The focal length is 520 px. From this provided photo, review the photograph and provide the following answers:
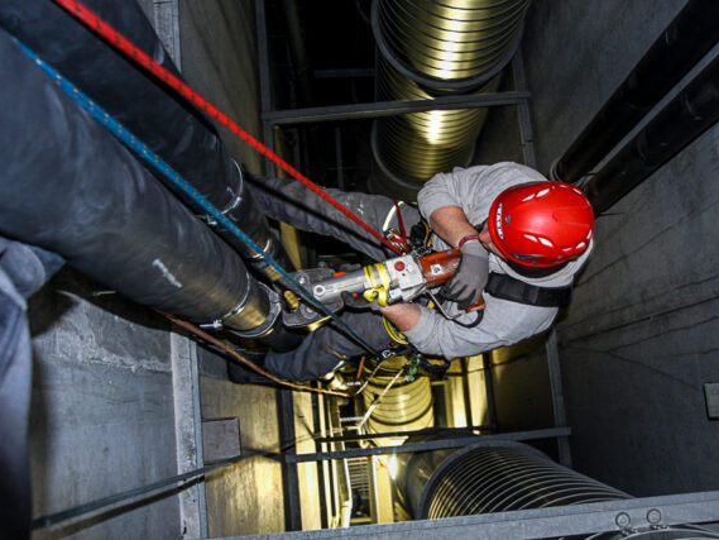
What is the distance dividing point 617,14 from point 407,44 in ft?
4.65

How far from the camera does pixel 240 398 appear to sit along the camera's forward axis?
299 centimetres

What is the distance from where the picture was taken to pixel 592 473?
3.61 meters

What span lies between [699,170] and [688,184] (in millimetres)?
99

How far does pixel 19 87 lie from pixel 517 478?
8.90ft

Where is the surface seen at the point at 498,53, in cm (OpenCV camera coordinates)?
(103, -161, 388)

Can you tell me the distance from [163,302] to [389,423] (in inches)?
236

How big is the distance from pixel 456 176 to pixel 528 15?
8.43ft

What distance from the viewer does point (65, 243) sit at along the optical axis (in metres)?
0.97

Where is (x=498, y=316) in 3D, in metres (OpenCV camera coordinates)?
(0.63, 0.21, 2.37)

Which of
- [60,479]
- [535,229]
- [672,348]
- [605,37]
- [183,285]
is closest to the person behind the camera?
[60,479]

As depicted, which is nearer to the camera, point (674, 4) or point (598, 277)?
point (674, 4)

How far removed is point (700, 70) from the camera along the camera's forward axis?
2.15 m

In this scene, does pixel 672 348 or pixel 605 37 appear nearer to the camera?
pixel 672 348

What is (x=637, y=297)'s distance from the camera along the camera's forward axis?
2806 millimetres

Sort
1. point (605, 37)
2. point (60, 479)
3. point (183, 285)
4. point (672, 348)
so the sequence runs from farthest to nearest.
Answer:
point (605, 37)
point (672, 348)
point (183, 285)
point (60, 479)

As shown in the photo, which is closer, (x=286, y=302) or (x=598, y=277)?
(x=286, y=302)

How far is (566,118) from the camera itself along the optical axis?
3.69m

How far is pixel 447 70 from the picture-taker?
152 inches

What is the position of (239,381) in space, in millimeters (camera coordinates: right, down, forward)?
(-669, 620, 2929)

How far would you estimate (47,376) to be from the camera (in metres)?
1.20

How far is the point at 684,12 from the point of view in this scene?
1999 mm

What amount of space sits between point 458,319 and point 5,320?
1.99 metres
